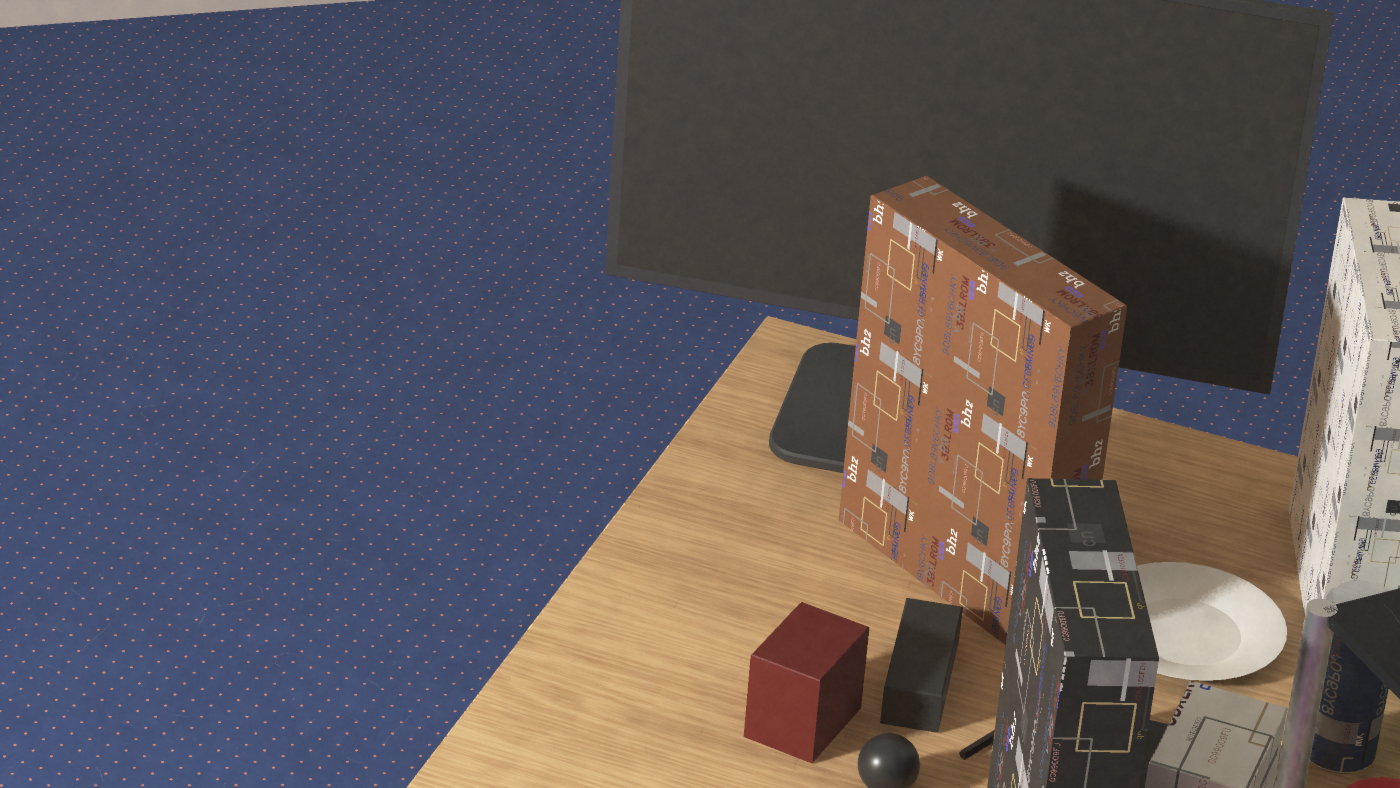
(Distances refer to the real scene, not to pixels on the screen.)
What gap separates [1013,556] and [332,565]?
4.234 ft

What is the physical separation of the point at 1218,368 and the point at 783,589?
1.251 ft

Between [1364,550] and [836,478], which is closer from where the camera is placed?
[1364,550]

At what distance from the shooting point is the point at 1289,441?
4288 millimetres

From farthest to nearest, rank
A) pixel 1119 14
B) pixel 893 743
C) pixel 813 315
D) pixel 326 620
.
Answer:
pixel 813 315, pixel 326 620, pixel 1119 14, pixel 893 743

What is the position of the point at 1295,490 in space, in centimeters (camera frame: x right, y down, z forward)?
(45.1, 7.3, 302.3)

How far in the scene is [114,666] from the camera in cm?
382.8

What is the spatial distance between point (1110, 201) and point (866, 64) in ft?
0.683

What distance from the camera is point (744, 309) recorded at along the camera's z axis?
4444mm

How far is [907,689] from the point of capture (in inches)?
109.31

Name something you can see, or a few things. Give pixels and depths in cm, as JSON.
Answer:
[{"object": "ball", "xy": [888, 762], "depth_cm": 270.3}]

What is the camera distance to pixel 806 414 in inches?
122.19

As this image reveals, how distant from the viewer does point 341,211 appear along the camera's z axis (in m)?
4.568

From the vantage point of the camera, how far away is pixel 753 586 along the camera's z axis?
292.5 centimetres

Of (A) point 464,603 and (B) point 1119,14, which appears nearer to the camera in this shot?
(B) point 1119,14

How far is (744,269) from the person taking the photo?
10.088ft

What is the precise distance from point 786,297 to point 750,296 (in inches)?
1.13

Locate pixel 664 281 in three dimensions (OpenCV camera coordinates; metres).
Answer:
(-0.028, -0.087, 3.099)
